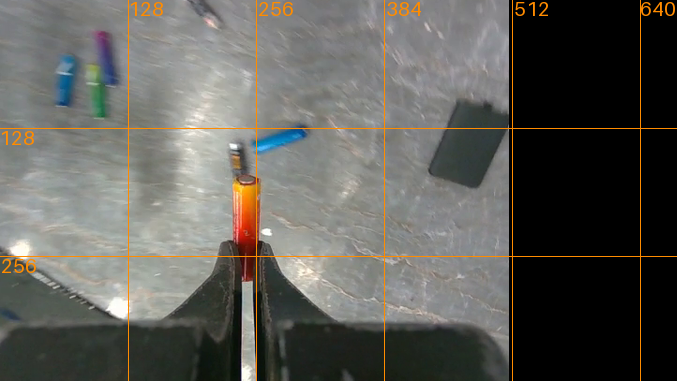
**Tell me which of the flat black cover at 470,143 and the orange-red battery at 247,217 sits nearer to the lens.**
The orange-red battery.

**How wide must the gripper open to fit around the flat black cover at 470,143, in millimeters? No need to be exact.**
39mm.

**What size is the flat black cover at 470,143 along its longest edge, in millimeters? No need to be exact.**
60mm.

